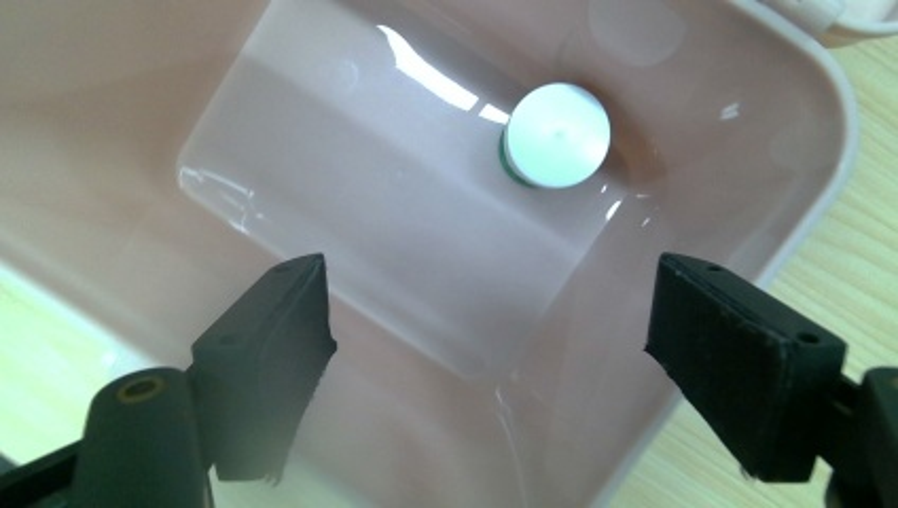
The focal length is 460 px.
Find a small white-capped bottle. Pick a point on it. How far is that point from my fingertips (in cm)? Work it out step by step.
Where the fingertips would meet: pixel (484, 280), depth ≈ 11.2 cm
Small white-capped bottle: pixel (555, 134), depth ≈ 17.8 cm
Forward = object depth - fingertip depth = 17.8 - 11.2 = 6.6 cm
Right of the fingertips ≈ 3.3 cm
Down from the fingertips ≈ -5.3 cm
Straight-line distance = √(forward² + right² + down²) = √(6.6² + 3.3² + (-5.3)²) = 9.1 cm
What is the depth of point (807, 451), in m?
0.07
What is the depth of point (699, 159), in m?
0.17
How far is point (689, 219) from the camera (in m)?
0.17
